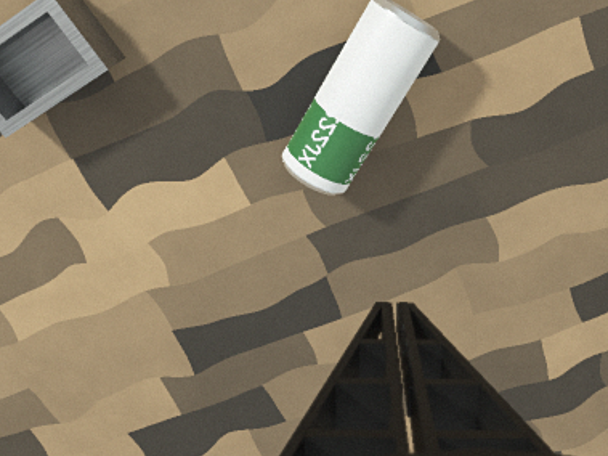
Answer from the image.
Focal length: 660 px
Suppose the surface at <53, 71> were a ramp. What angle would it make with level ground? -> 0°.
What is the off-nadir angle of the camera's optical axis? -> 26°.
